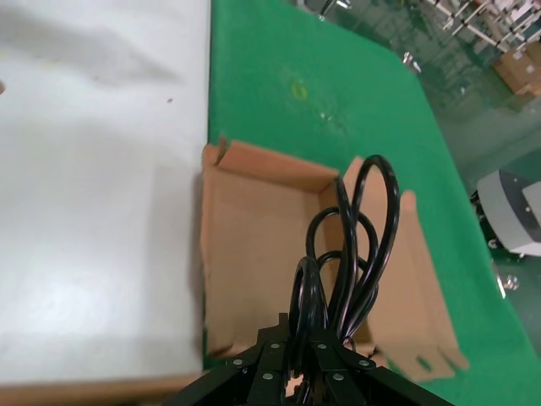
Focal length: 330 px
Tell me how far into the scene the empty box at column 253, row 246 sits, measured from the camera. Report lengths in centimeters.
Looks like 42.2 centimeters.
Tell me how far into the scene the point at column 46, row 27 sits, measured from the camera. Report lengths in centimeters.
Looks like 44.4 centimeters.
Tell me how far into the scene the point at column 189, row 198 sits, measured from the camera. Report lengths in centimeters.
Looks like 41.8 centimeters.
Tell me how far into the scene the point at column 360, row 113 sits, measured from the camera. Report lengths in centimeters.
Looks like 69.3 centimeters.
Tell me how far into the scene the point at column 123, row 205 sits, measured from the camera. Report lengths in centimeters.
Looks like 37.6 centimeters.
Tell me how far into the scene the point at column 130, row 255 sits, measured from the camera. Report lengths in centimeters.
Looks like 35.4 centimeters.
